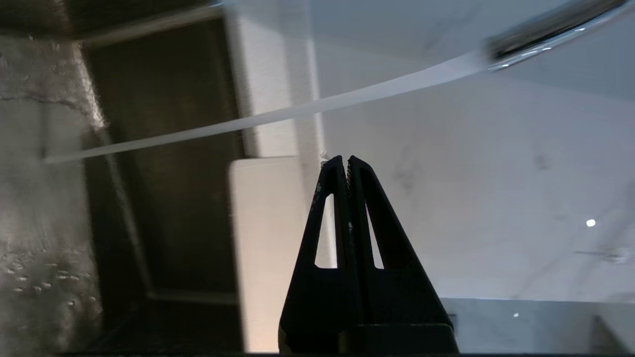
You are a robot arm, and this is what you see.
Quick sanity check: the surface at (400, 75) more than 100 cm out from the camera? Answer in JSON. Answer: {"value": false}
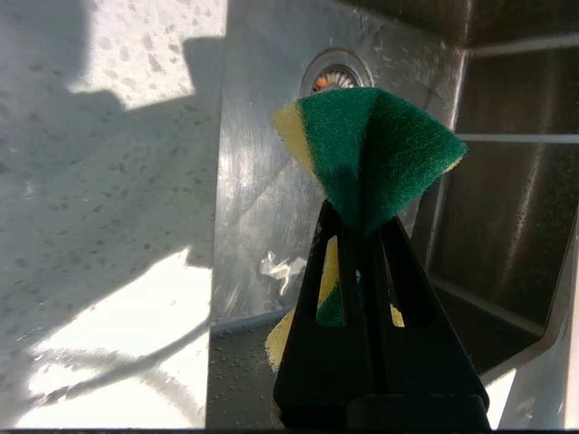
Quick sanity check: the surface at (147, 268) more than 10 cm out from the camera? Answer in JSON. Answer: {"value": true}
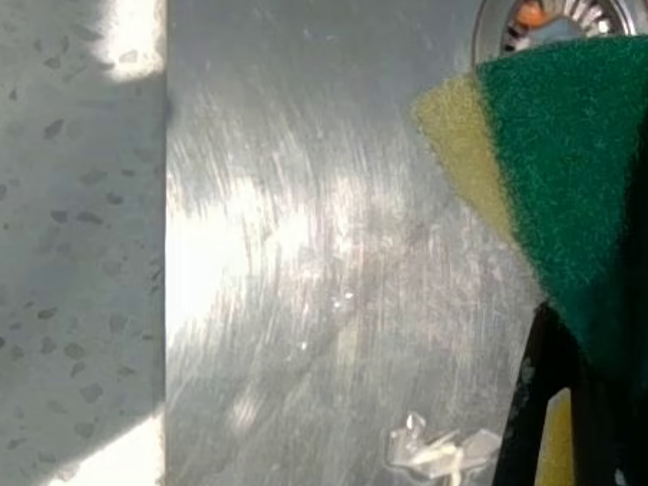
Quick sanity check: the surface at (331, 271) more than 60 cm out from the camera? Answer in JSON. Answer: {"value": false}
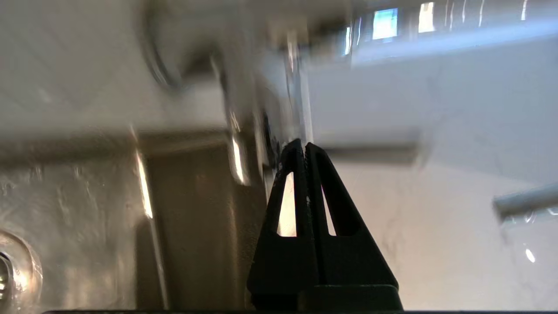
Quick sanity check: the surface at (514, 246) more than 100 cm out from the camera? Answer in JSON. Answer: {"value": false}
